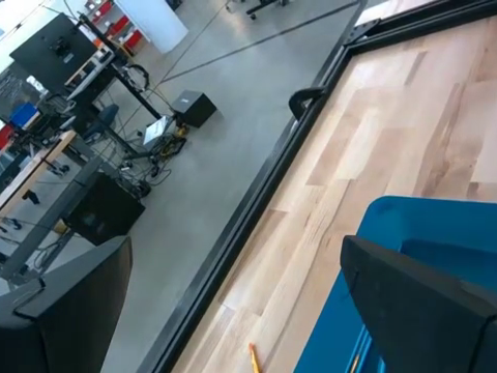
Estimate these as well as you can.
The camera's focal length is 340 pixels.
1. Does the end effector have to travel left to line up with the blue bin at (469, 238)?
no
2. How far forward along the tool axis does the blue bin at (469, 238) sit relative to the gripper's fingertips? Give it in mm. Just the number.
192
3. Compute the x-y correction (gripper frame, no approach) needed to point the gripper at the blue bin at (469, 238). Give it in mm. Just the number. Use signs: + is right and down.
[244, 100]
